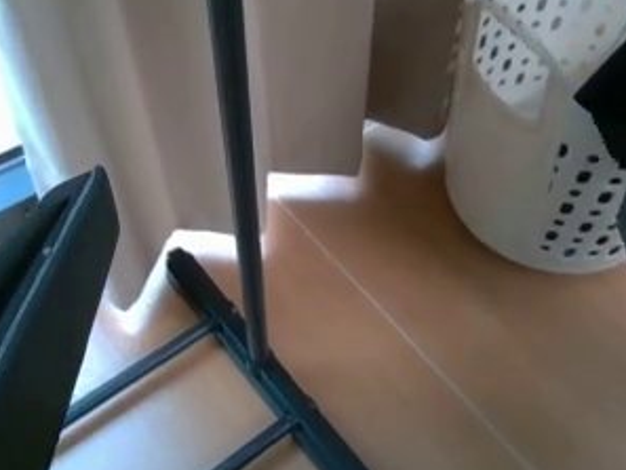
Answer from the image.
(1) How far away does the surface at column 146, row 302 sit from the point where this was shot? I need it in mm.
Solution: Its depth is about 921mm.
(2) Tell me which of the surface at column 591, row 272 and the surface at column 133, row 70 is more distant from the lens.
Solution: The surface at column 591, row 272 is deeper.
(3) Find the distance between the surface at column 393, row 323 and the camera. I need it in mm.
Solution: It's about 913mm away.
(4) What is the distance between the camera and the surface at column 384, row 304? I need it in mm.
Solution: Maybe 930mm.
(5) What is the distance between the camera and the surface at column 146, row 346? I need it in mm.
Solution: Estimated at 883mm.
